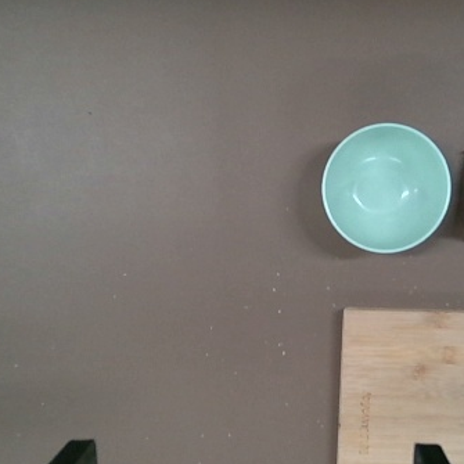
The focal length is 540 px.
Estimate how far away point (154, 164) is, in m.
0.553
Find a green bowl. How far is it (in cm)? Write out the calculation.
Position in the image: (385, 176)
Opposite edges: (340, 234), (431, 142)
Apparent size = √((431 - 340)² + (234 - 142)²) = 129 px
True size ≈ 11.9 cm
Distance from the camera = focal length · true size / apparent size = 540 · 11.9 / 129 = 49.8 cm
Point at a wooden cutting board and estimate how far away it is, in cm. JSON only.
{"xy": [460, 382], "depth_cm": 55.6}
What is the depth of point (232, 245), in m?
0.560
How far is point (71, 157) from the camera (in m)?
0.553
